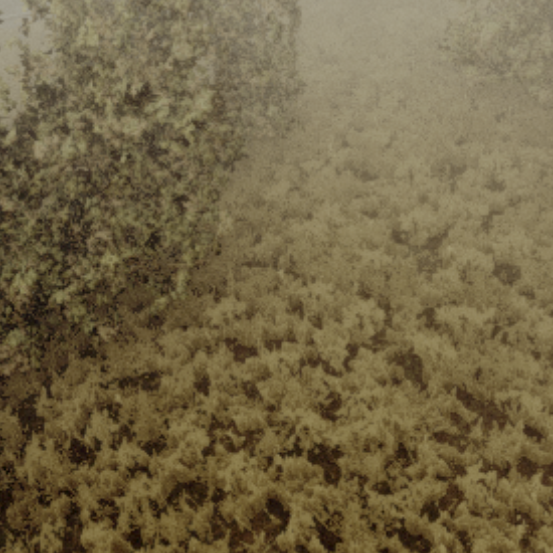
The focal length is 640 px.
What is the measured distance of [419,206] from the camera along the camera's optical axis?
10.4 meters

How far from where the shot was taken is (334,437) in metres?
7.59

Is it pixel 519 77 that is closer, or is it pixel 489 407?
pixel 489 407

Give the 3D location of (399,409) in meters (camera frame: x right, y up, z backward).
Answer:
(1.29, -1.41, -7.93)

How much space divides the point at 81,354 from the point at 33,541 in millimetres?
2982

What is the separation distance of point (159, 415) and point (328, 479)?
83.4 inches

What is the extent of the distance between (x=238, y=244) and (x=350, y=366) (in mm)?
3046

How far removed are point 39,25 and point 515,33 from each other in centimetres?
1586

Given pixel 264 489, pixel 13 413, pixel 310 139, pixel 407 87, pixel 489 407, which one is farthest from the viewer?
pixel 407 87

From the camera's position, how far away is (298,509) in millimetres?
7343

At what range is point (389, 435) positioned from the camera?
7.63m

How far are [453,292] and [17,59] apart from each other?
16361 mm

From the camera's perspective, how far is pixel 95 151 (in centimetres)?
870

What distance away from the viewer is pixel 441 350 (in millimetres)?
8424

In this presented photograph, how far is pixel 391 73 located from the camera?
14507 millimetres

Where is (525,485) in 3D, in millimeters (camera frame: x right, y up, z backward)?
(2374, -1991, -7388)

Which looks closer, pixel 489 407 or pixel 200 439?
pixel 200 439

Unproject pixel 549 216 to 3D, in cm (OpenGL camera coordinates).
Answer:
(378, 97, -1005)

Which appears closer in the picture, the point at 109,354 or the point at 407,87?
the point at 109,354

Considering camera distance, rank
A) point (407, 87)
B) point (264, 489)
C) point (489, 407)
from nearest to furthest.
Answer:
point (264, 489) → point (489, 407) → point (407, 87)

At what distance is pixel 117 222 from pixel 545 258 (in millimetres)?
5993

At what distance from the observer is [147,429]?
27.5 ft

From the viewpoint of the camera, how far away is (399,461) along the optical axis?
26.4ft
